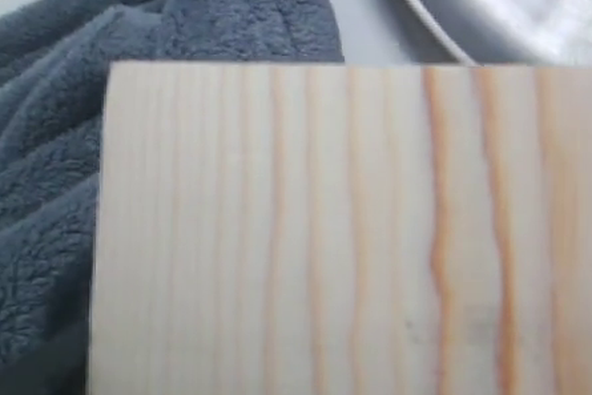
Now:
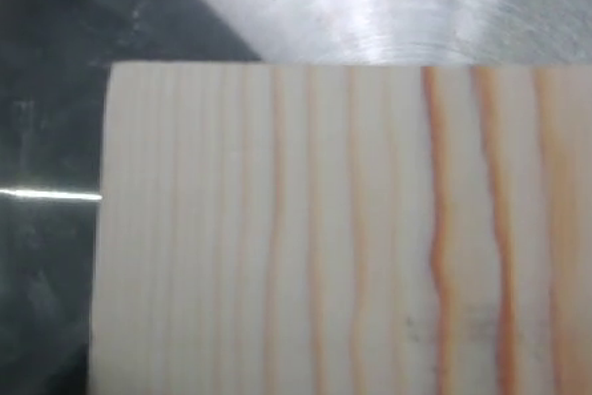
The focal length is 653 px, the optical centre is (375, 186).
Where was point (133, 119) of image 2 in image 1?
moved
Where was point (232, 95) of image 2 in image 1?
moved
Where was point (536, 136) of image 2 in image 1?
moved
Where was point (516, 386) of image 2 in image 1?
moved
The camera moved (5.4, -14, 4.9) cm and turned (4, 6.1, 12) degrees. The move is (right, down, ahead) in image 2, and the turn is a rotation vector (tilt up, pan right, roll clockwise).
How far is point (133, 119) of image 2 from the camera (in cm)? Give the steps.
Match in image 1: it moved, so can't triangulate
Estimated depth ≈ 8.3 cm
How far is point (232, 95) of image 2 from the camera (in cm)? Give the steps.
Match in image 1: it moved, so can't triangulate
Estimated depth ≈ 8.2 cm
